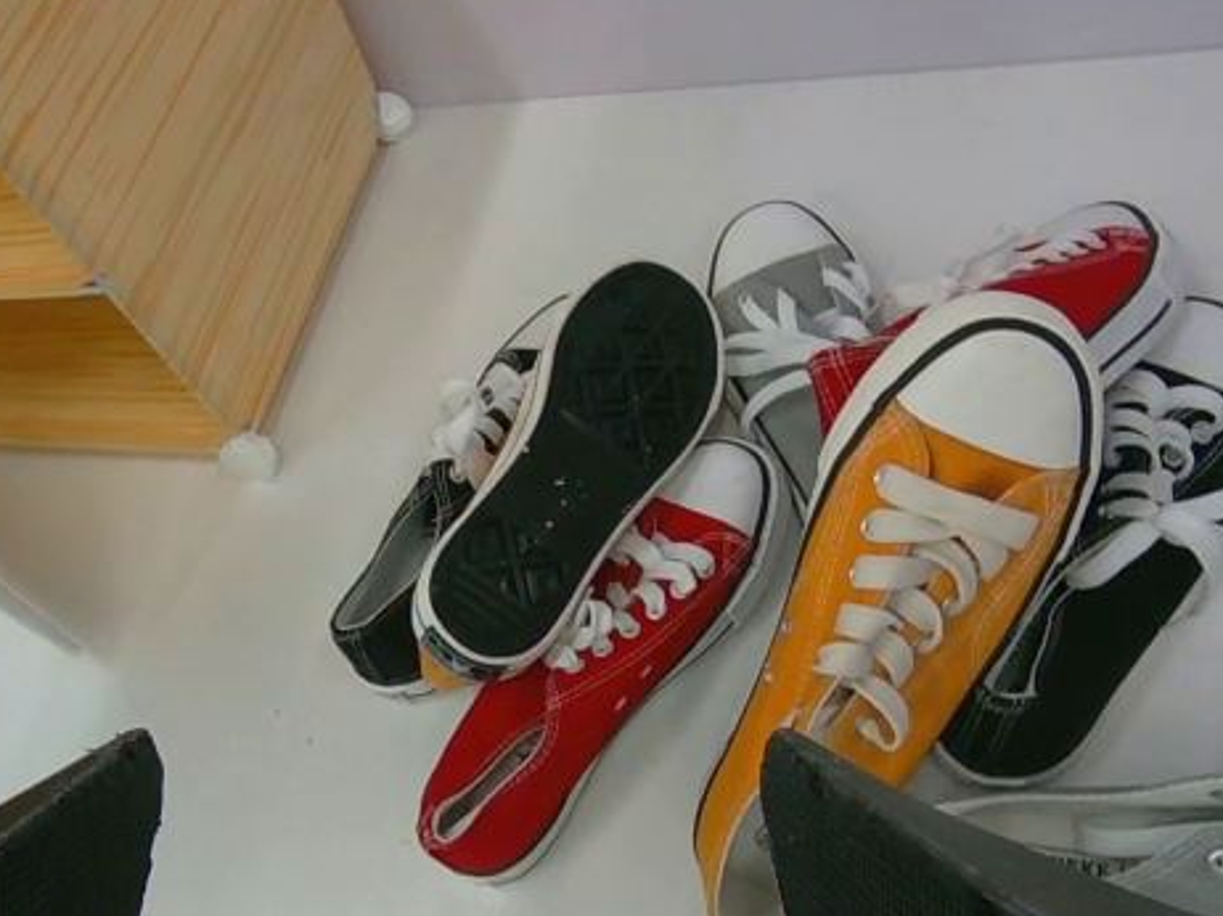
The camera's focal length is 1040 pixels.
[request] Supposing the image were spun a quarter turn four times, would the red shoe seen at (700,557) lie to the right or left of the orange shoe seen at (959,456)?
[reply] left
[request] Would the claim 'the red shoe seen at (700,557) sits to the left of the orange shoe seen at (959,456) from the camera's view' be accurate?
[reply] yes
